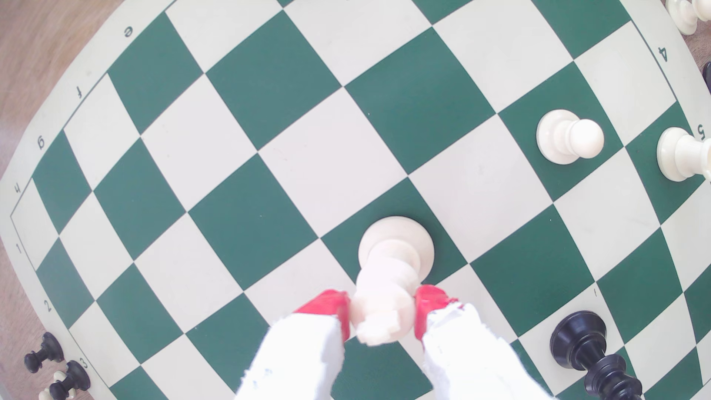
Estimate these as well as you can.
[request] Distance from camera to the green square at x=443, y=238: does it exceed 0.074 m? Reply YES or NO.
[reply] YES
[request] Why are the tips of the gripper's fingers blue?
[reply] They're red, not blue.
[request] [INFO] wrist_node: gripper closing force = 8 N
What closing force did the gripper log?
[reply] 8 N
[request] If I'm looking through this camera, how far away is the spot at pixel x=366, y=104? (in m)
[reply] About 0.151 m
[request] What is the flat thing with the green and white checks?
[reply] It's a chessboard with letters and numbers along its edges.
[request] Identify the one closer to the camera: the spot at pixel x=135, y=193 or the spot at pixel x=666, y=150.
[reply] The spot at pixel x=666, y=150
[request] Quick one: depth of the spot at pixel x=426, y=267? (in m)
[reply] About 0.149 m
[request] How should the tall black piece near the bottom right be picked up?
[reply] Grip it gently around its body and lift it straight up so it doesn't tip over.
